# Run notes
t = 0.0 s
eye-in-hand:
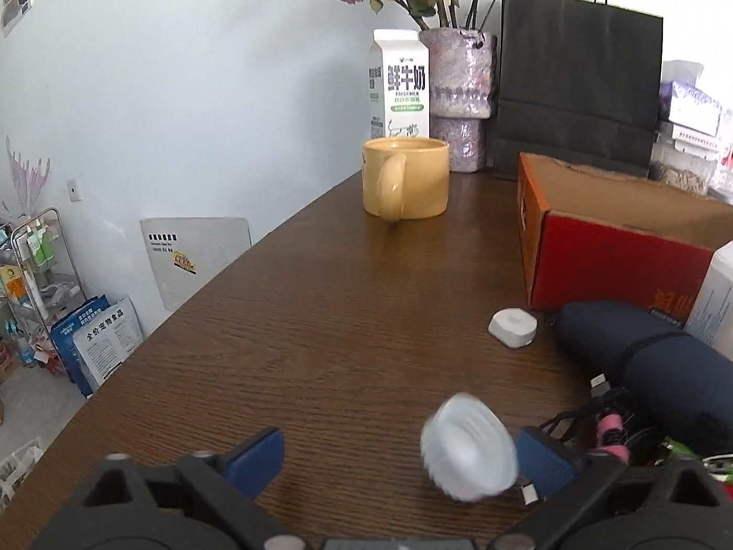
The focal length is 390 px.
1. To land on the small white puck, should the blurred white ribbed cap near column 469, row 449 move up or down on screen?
up
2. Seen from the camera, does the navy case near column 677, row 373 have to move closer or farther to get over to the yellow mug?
farther
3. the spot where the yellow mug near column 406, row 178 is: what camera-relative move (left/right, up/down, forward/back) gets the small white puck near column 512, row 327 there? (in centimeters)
left by 6.1, up by 14.8, forward by 13.7
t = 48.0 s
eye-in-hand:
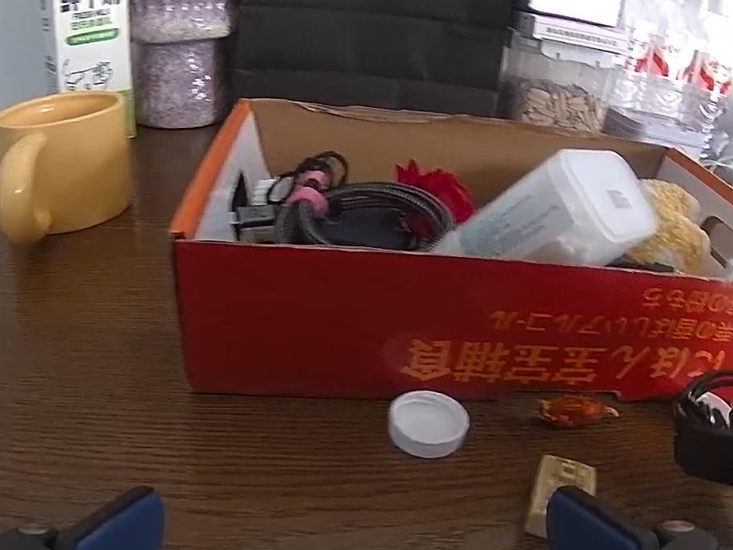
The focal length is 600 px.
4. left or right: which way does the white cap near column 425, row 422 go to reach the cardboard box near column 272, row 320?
left
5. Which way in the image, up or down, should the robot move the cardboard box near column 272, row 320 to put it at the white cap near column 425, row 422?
down
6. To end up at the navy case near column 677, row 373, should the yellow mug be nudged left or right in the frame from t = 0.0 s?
right
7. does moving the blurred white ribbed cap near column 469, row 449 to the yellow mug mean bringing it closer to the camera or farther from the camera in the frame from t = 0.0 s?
farther
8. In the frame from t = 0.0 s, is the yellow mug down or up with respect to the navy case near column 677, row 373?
up
